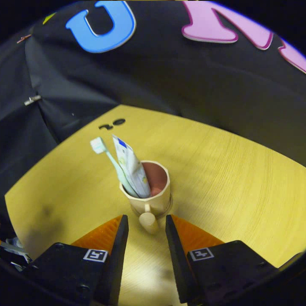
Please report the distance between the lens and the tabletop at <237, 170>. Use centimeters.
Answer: The depth is 29.4 centimeters.
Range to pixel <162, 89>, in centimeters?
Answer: Approximately 40.9 centimeters.
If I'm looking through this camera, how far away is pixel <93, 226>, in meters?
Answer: 0.226 meters from the camera.
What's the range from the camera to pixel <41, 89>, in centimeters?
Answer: The camera is 52.0 centimeters from pixel <41, 89>.
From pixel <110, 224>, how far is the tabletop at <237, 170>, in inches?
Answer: Around 12.4 inches, point to point.
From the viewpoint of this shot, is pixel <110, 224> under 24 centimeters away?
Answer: yes
